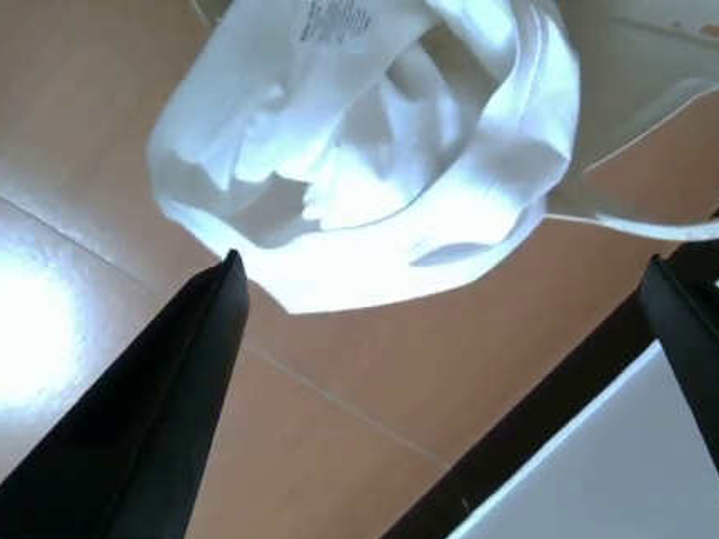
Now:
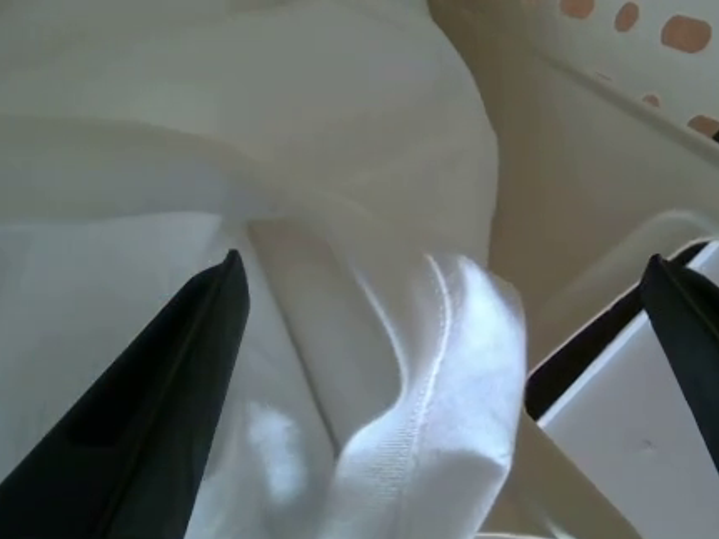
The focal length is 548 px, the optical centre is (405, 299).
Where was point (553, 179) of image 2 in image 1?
[609, 83]
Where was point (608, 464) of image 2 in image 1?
[670, 419]
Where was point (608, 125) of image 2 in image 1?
[648, 45]
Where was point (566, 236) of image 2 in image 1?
[617, 111]
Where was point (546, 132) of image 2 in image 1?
[607, 59]
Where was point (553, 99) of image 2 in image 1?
[612, 39]
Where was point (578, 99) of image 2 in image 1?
[629, 35]
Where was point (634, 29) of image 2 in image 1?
out of view
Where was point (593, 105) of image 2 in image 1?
[639, 37]
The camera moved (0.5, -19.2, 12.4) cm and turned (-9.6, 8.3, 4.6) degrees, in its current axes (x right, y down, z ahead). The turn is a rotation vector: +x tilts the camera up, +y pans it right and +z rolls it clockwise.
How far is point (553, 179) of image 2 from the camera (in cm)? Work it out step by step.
Same point in image 1: (609, 83)
Lens distortion: small
Corrected for the turn = (609, 83) rotated by (9.6, -8.3, -4.6) degrees = (514, -33)
Parallax in y = -33 − 179 = -212 px
Pixels from centre = -33 − 299 = -332 px
Depth = (focal length × move down − pixels from centre × move ahead) / parallax = (548 × (-19.2) − (-332) × 12.4) / (-212) = (-10521.6 − (-4116.8)) / (-212) = -6404.8 / (-212) = 30.2 cm
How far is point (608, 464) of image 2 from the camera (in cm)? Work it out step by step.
Same point in image 1: (670, 419)
Lens distortion: small
Corrected for the turn = (670, 419) rotated by (9.6, -8.3, -4.6) degrees = (578, 304)
Parallax in y = 304 − 464 = -160 px
Pixels from centre = 304 − 299 = 5 px
Depth = (focal length × move down − pixels from centre × move ahead) / parallax = (548 × (-19.2) − 5 × 12.4) / (-160) = (-10521.6 − 62) / (-160) = -10583.6 / (-160) = 66.1 cm
